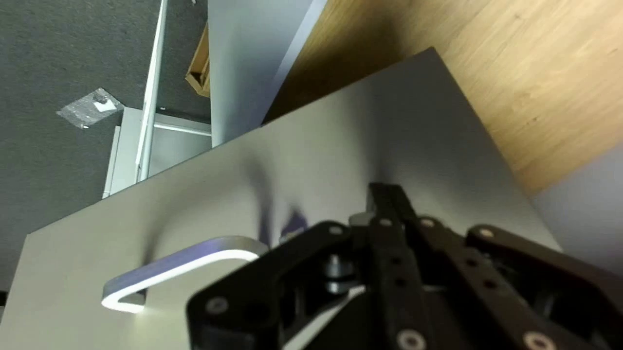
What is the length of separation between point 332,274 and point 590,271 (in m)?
0.07

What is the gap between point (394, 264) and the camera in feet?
0.31

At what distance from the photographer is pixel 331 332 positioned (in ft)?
0.27

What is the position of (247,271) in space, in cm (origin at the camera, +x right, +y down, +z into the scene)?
(-1.8, 2.6, 9.9)

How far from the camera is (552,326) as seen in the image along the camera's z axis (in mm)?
73

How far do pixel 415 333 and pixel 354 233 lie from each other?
0.06 metres

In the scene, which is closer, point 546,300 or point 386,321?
point 386,321

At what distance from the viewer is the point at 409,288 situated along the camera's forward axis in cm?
8.6

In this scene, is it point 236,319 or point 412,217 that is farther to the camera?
point 412,217

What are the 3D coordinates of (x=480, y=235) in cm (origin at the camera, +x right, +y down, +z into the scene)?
(5.5, 2.0, 11.9)

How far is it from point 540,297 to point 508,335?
0.04 metres

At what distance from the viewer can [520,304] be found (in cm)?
7.8

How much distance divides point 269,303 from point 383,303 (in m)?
0.03

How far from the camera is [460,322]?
8.4 centimetres

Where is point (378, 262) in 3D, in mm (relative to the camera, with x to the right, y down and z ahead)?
(17, 23, 96)

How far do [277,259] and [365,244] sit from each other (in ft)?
0.10

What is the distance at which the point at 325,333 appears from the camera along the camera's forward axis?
81mm

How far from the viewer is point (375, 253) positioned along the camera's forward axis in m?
0.10

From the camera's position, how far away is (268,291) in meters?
0.09

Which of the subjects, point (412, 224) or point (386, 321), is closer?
point (386, 321)

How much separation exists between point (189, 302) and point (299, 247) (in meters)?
0.04
